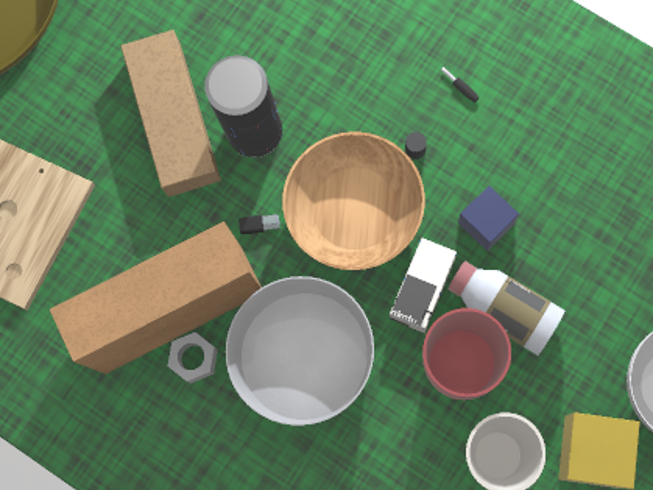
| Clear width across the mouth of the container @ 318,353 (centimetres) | 12.6 centimeters |
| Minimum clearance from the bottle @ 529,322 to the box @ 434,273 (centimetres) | 0.5 centimeters |
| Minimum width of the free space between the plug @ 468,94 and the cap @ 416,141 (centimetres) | 6.1 centimeters |
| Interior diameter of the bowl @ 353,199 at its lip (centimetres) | 12.4 centimeters |
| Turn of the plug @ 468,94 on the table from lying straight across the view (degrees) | 45 degrees |
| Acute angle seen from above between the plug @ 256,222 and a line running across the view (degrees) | 7 degrees |
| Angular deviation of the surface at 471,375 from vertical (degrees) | 90 degrees |
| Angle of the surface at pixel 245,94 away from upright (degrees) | 89 degrees |
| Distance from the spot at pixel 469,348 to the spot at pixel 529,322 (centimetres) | 6.8 centimeters |
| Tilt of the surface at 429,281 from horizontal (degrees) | 0 degrees |
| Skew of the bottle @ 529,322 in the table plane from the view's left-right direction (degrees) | 33 degrees |
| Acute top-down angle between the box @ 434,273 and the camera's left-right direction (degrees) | 67 degrees |
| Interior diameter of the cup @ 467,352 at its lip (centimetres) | 6.9 centimeters |
